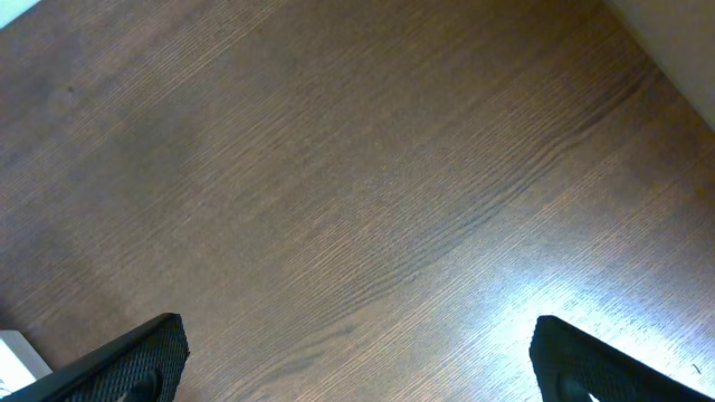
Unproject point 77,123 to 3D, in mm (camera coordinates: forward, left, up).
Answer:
(331, 255, 70)

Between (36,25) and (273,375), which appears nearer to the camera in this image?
(273,375)

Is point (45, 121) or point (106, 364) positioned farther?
point (45, 121)

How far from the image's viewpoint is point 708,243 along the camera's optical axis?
0.33 m

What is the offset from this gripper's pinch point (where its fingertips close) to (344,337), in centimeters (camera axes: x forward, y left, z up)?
(22.4, 0.8, -8.7)

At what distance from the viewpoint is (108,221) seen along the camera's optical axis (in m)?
0.33

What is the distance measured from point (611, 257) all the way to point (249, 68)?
373 millimetres

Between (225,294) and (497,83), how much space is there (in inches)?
12.36

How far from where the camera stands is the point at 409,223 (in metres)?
0.33

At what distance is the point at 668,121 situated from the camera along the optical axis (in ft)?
1.09

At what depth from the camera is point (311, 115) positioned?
1.091 ft

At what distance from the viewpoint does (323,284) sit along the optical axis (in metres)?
0.32

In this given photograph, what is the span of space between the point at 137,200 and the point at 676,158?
49.5 centimetres

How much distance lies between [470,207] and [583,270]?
0.12m

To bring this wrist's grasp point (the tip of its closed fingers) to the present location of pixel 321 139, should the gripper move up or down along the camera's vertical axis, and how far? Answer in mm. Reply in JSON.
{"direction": "up", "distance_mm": 90}

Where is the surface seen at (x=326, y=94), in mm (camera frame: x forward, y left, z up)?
(334, 25, 97)

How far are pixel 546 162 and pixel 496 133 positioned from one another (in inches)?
2.09

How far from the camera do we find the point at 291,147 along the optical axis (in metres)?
0.33

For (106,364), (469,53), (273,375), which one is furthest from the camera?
(469,53)

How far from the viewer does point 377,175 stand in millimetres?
329

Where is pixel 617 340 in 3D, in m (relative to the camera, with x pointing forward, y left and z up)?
(0.320, -0.235, -0.125)

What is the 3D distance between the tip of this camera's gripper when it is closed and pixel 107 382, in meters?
0.05

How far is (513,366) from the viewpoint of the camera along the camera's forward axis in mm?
318

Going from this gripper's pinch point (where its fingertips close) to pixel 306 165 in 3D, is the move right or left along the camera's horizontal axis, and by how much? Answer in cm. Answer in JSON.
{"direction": "left", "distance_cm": 4.3}

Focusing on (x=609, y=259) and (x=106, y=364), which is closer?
(x=106, y=364)

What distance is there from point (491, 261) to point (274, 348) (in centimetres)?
20.7

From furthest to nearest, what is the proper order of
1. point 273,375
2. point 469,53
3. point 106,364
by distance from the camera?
point 469,53
point 273,375
point 106,364
